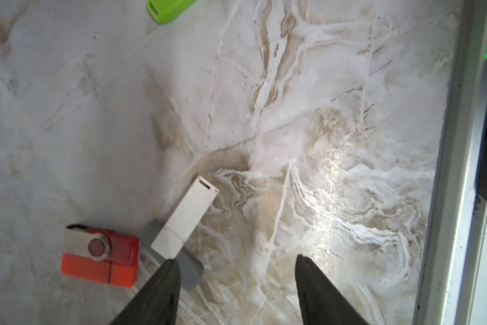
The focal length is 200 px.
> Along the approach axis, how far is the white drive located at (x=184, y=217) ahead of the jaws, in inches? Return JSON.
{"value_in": 1.6}
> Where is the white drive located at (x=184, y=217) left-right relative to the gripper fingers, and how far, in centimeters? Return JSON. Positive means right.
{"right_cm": -3.8}
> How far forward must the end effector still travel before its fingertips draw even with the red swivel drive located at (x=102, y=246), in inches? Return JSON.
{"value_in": 1.3}
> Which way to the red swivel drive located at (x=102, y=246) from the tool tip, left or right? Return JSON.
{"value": "left"}
